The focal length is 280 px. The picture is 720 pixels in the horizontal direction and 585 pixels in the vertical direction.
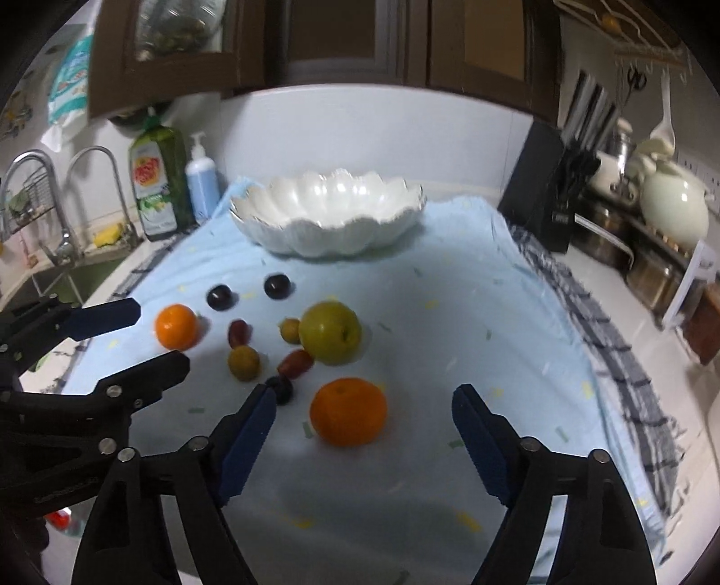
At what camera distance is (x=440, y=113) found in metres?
0.426

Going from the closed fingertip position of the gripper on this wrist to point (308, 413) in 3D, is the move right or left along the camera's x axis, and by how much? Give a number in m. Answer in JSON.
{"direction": "left", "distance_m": 0.040}

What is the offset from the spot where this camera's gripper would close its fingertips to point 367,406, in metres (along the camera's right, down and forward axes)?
(0.001, 0.019, 0.023)

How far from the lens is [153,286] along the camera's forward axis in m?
0.293

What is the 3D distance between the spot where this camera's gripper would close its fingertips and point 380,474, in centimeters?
6.6

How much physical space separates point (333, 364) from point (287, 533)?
0.132m

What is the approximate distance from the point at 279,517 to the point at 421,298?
9.32 inches

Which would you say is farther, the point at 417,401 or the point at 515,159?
the point at 515,159

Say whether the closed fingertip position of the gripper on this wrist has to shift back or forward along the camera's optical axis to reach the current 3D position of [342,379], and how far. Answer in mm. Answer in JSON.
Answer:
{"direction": "forward", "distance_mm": 42}

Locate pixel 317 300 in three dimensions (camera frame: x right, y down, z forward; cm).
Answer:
(-4.7, -0.9, 28.1)

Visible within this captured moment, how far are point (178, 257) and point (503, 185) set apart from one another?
65.5 centimetres

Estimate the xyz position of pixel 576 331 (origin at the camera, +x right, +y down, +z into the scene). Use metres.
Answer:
(0.224, 0.023, 0.229)

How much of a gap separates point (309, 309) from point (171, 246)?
34.1 centimetres

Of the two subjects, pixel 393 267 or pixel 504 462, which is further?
pixel 393 267

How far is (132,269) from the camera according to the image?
33.4 centimetres

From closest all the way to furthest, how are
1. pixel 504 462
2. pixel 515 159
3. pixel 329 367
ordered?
pixel 504 462 → pixel 329 367 → pixel 515 159

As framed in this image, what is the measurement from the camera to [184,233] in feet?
1.386

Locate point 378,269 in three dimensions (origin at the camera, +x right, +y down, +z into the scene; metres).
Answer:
(0.017, -0.047, 0.327)

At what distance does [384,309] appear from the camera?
27.0 centimetres

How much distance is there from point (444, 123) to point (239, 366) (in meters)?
0.541

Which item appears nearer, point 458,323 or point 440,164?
point 458,323

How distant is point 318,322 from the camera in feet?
0.654

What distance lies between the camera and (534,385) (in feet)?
0.642

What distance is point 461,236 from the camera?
42.0 cm

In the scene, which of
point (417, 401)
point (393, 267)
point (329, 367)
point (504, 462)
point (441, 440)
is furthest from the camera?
point (393, 267)

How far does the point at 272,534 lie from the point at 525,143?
2.015ft

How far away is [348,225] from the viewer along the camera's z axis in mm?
277
